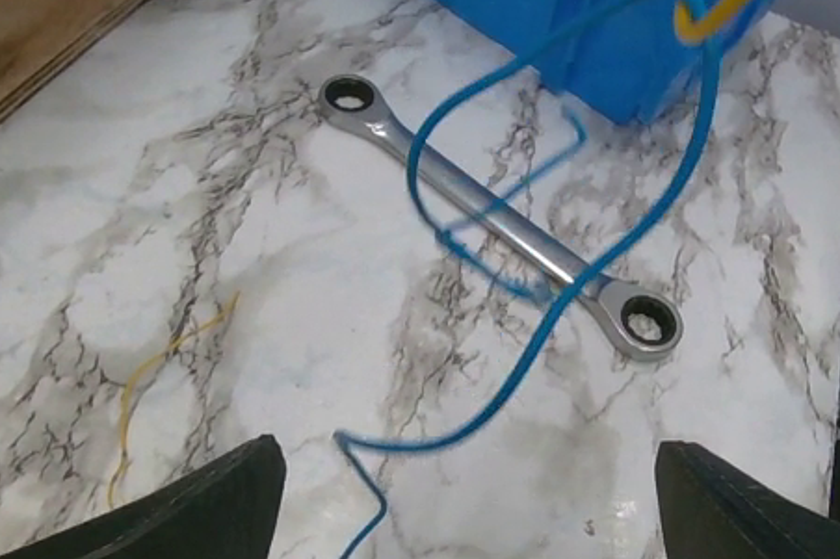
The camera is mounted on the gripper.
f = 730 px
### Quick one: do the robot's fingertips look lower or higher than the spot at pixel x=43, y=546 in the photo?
higher

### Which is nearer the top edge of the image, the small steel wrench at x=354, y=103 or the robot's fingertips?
the small steel wrench at x=354, y=103

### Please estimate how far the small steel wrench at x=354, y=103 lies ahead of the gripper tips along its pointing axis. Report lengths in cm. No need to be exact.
29cm

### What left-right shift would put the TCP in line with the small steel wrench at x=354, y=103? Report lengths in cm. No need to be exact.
left: 8cm

